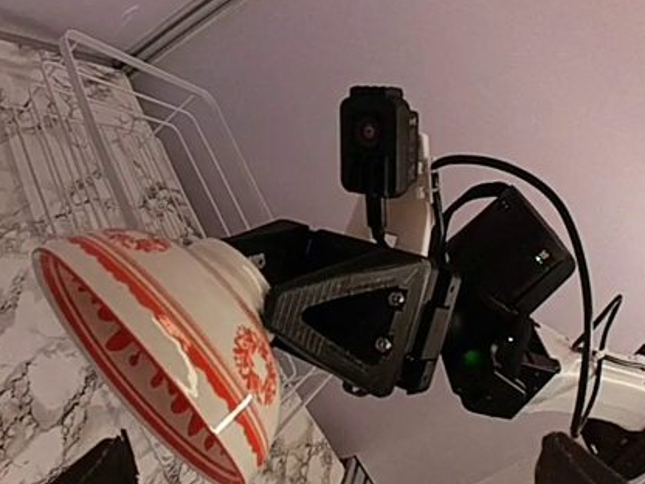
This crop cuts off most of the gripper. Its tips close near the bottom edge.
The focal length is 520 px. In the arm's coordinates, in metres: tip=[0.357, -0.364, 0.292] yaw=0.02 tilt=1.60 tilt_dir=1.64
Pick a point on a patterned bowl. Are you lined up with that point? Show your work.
Patterned bowl: at (162, 312)
Spot straight below the gripper: left of the picture
Error right in the picture ≈ -0.029 m (as if seen from straight overhead; perspective puts the point's pixel right of the landing spot)
Error up in the picture ≈ 0.049 m
Picture right, in the arm's axes = (cos(yaw), sin(yaw)) = (cos(0.02), sin(0.02)) = (1.000, 0.020)
Picture up, in the arm's axes = (-sin(yaw), cos(yaw)) = (-0.020, 1.000)
Move = error right × picture right + error up × picture up = -0.029 × (1.000, 0.020) + 0.049 × (-0.020, 1.000) = (-0.030, 0.048) m
New position = tip + move = (0.357, -0.364) + (-0.030, 0.048) = (0.327, -0.316) m
Length of the move = √((-0.030)² + 0.048²) = 0.057 m
Lined up (within 0.02 m)? 0.057 ≥ 0.02, so no
